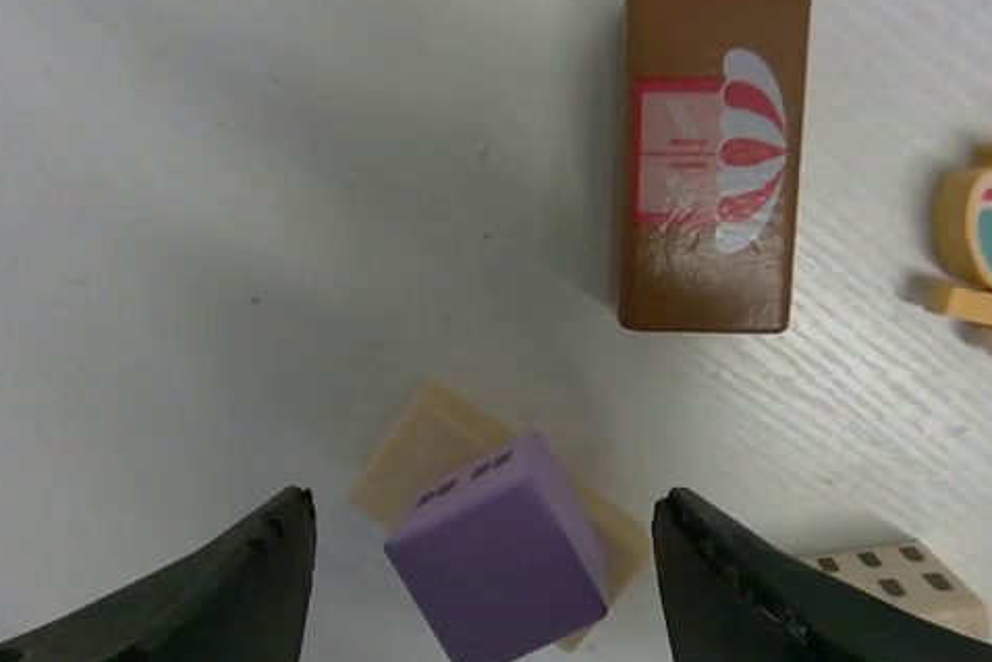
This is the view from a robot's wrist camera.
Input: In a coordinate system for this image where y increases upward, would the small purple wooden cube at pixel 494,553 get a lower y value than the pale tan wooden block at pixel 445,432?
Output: Yes.
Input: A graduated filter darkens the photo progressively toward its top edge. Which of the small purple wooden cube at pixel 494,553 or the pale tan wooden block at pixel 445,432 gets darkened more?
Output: The pale tan wooden block.
